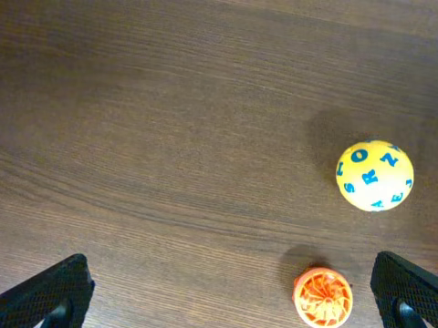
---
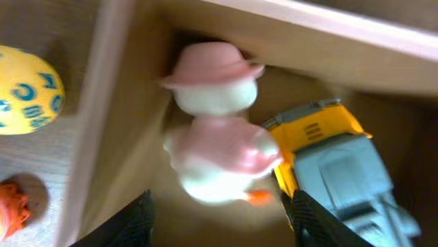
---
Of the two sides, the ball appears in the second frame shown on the left.
